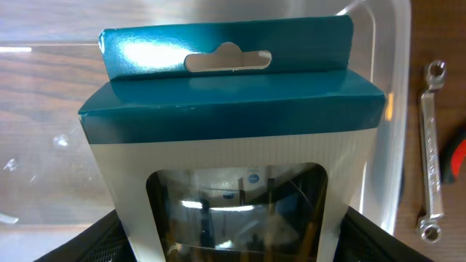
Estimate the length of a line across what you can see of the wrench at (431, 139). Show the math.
Real span ≈ 17.1 cm
Opposite edges: (430, 241), (433, 61)
Apparent span = √((433 − 430)² + (241 − 61)²) = 180 px
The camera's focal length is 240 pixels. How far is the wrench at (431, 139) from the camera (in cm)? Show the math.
Depth = focal length × real span ÷ apparent span = 240 × 17.1 ÷ 180 = 22.8 cm
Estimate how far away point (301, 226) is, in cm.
7.6
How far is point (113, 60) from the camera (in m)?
0.067
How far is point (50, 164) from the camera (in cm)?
20.4
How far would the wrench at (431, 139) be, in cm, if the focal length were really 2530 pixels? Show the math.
Depth = focal length × real span ÷ apparent span = 2530 × 17.1 ÷ 180 = 240.3 cm
